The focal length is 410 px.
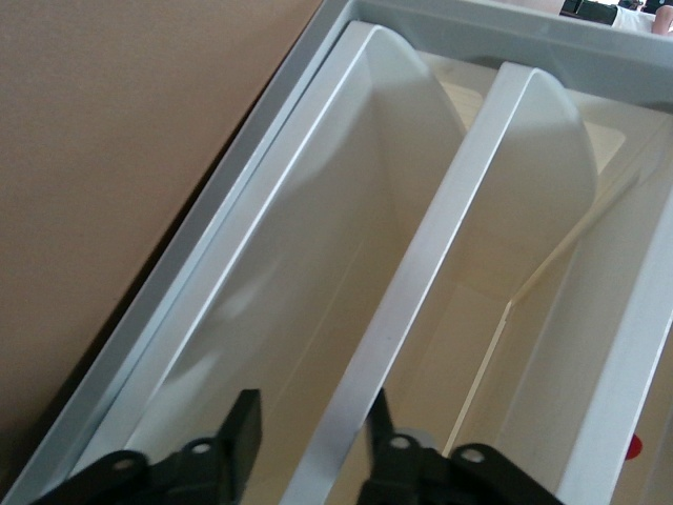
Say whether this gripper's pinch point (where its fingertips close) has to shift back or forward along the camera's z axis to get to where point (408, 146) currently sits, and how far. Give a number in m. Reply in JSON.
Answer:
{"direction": "forward", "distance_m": 0.056}

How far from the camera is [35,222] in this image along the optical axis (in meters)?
0.106

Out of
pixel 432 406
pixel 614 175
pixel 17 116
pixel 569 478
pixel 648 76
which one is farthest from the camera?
pixel 432 406

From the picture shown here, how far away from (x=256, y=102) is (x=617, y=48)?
129mm

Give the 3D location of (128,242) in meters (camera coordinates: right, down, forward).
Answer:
(-0.070, -0.005, 0.135)

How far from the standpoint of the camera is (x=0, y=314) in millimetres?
109

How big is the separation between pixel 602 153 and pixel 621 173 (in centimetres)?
1.3

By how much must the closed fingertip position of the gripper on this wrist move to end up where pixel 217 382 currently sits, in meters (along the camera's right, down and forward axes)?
(-0.043, -0.007, 0.013)

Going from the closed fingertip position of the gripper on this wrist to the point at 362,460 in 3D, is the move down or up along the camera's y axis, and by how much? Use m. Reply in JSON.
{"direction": "down", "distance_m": 0.043}

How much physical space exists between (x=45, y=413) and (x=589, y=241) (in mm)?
236

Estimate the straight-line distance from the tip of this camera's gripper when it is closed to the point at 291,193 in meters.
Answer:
0.089

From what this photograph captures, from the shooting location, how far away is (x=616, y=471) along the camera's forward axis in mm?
114

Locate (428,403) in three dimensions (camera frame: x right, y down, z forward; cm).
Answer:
(8.8, 14.4, 40.1)

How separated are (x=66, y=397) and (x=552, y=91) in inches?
8.21

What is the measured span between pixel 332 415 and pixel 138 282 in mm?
82

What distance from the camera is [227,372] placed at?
0.183 metres

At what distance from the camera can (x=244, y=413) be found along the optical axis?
141mm

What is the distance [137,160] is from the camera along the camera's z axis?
0.125 metres

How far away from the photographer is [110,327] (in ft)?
0.466

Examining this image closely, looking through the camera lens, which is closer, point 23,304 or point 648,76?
point 23,304

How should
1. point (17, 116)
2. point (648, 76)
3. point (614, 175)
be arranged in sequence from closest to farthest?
point (17, 116)
point (648, 76)
point (614, 175)

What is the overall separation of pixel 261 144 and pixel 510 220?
167mm

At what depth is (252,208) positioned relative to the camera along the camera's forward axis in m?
0.148

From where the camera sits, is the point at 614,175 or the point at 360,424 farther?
the point at 614,175

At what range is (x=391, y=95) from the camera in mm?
189

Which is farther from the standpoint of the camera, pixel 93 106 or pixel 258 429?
pixel 258 429

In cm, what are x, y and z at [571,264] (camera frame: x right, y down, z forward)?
(12.0, 0.4, 21.0)
